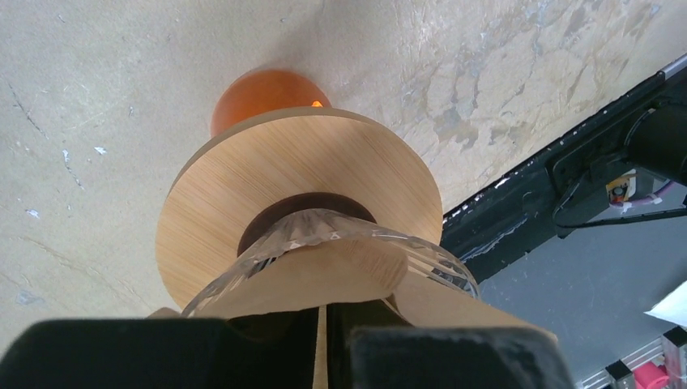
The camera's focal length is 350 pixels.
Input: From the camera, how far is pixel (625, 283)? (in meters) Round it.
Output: Roughly 0.48 m
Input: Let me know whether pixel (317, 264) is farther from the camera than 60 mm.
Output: Yes
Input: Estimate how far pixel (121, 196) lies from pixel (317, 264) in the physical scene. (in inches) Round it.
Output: Roughly 9 in
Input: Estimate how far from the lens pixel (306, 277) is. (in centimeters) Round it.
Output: Roughly 8 cm
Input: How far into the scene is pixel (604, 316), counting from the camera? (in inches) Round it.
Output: Roughly 20 in
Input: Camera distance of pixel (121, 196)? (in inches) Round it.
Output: Roughly 10 in
